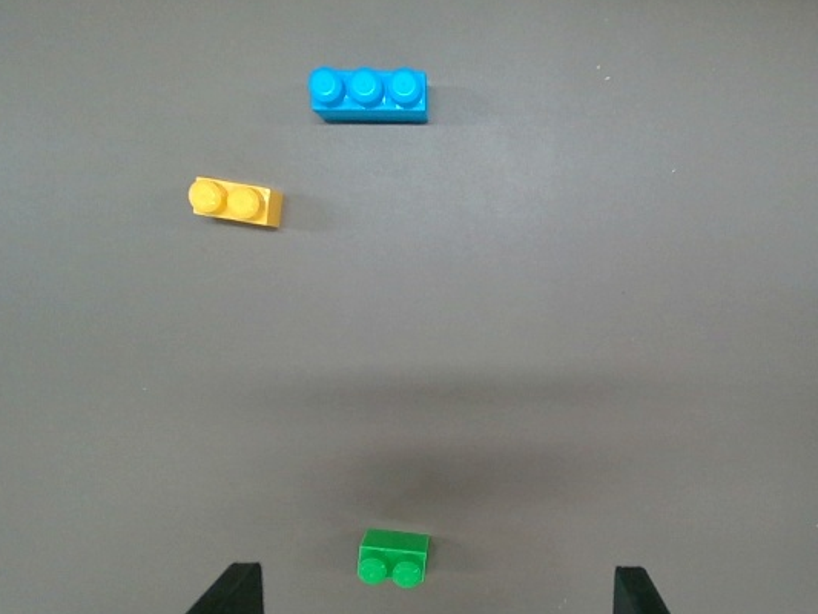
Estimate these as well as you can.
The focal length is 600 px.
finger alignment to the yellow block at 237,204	Left by 0.189 metres, up by 0.155 metres.
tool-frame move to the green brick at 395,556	Left by 0.070 metres, down by 0.163 metres, forward by 0.383 metres.
